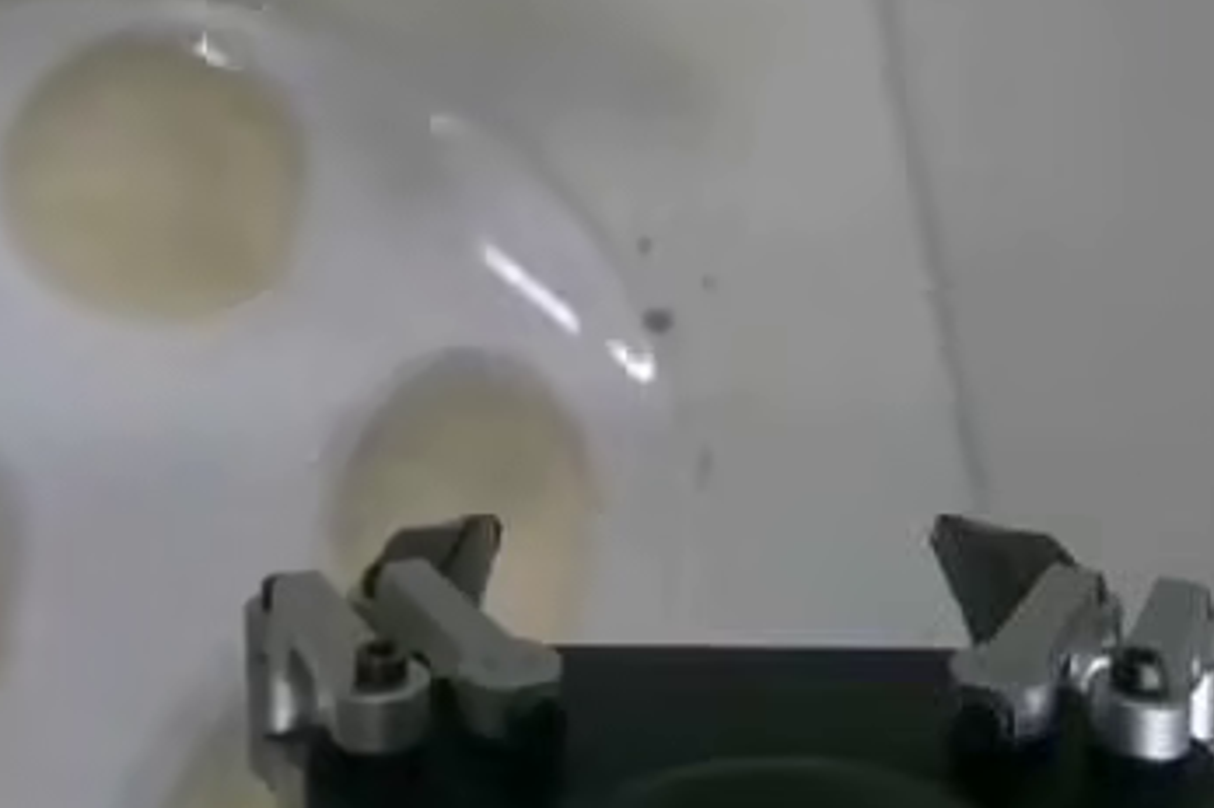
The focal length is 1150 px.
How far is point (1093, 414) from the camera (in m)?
0.442
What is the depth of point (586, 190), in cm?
38.1
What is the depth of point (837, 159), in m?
0.441
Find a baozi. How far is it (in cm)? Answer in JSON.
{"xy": [155, 173], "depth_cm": 32.3}
